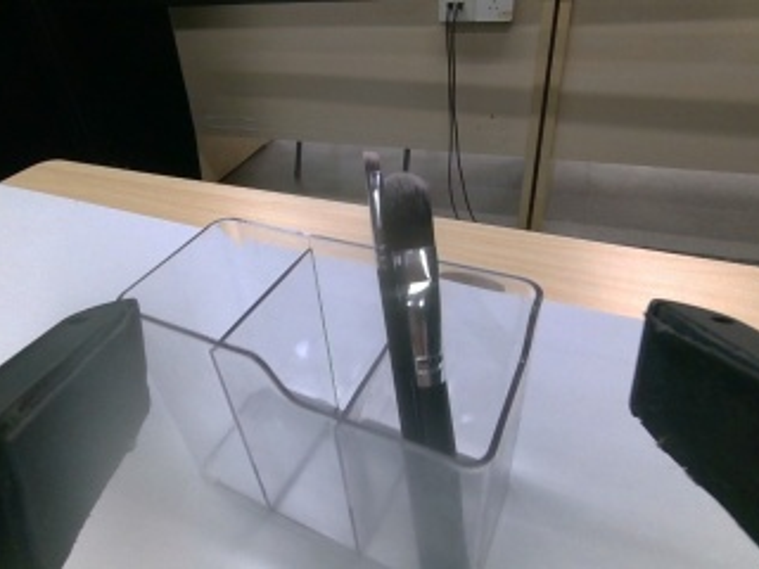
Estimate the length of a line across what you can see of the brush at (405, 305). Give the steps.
Actual size ~ 1.8 cm
Endpoints: (386, 308), (440, 302)
Apparent size = sqrt((440 - 386)**2 + (308 - 302)**2) = 54 px
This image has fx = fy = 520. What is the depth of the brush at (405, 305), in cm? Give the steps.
Distance = focal length * actual size / apparent size = 520 * 1.8 / 54 = 17.3 cm
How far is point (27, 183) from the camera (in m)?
0.565
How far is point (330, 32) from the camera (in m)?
1.339
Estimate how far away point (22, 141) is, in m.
1.082
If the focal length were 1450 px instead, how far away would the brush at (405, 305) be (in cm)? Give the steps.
Distance = focal length * actual size / apparent size = 1450 * 1.8 / 54 = 48.3 cm
